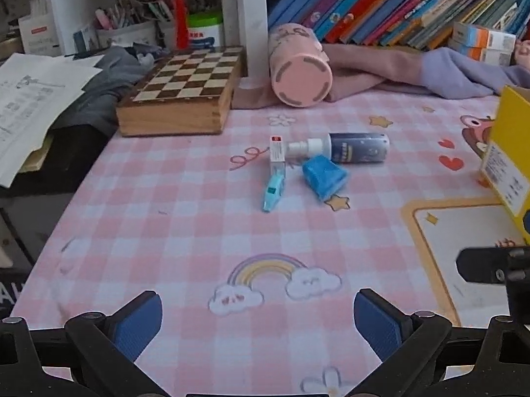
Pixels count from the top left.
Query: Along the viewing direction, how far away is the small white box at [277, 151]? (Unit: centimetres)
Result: Approximately 38.6 centimetres.
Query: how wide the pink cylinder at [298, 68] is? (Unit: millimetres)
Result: Best guess: 83 millimetres.
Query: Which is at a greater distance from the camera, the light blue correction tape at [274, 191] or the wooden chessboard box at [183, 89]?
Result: The wooden chessboard box lies farther out.
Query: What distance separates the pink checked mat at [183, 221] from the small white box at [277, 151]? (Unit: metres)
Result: My estimate is 0.124 metres.
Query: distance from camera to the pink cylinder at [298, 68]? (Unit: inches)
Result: It's about 19.1 inches away.
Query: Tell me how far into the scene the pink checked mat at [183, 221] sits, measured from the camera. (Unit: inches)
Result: The pink checked mat at [183, 221] sits about 13.8 inches away.
